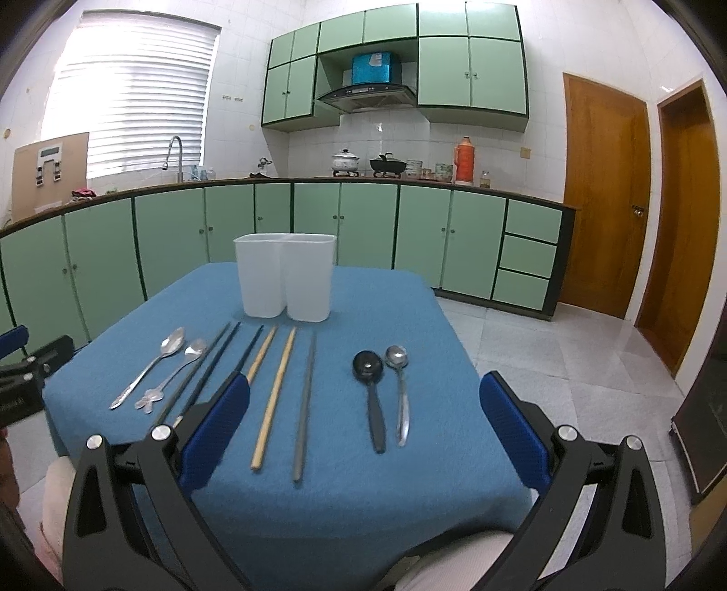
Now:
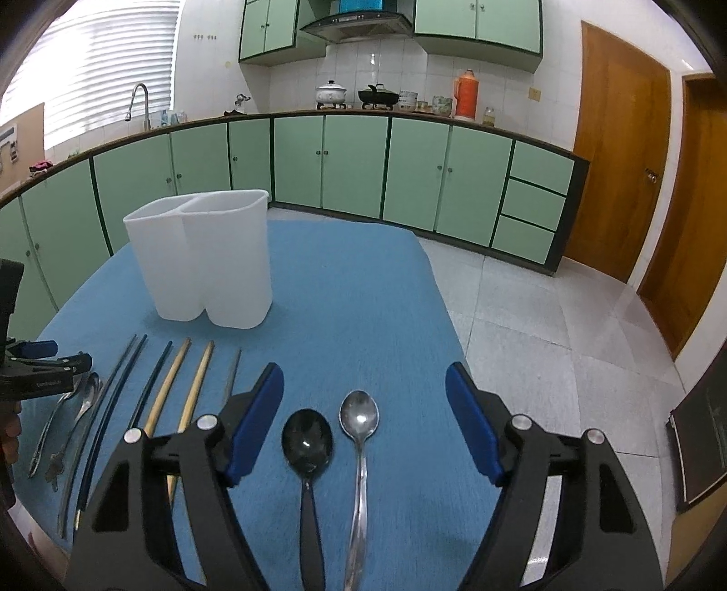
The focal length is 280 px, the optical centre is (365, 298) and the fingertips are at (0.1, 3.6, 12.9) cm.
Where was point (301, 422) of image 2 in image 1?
[364, 356]
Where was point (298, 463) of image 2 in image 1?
[363, 376]
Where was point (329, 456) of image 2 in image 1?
[382, 373]
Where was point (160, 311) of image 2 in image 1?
[247, 309]
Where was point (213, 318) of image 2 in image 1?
[292, 314]
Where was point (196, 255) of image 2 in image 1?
[290, 271]
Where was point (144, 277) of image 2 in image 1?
[241, 282]
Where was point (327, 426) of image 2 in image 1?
[379, 358]
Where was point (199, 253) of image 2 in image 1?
[293, 270]
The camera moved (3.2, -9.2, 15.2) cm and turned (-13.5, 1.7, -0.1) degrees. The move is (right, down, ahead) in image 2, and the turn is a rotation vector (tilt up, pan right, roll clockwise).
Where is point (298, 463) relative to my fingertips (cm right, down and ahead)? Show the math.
In image 1: (363, 376)
Lens distortion: too large to triangulate
Estimated depth ≈ 14.9 cm
Right of the camera ≈ -4.2 cm
Down from the camera ≈ 10.3 cm
From the fingertips = (right, down, depth) − fingertips = (-4.2, 10.3, 14.9) − (0.1, 3.6, 12.9) = (-4.3, 6.7, 2.0) cm
Is that point where the fingertips would close? no
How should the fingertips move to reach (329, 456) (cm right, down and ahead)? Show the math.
In image 1: (382, 373)
Lens distortion: too large to triangulate
Estimated depth ≈ 15.9 cm
Right of the camera ≈ -2.4 cm
Down from the camera ≈ 10.2 cm
From the fingertips = (right, down, depth) − fingertips = (-2.4, 10.2, 15.9) − (0.1, 3.6, 12.9) = (-2.5, 6.6, 3.0) cm
Is that point where the fingertips would close? no
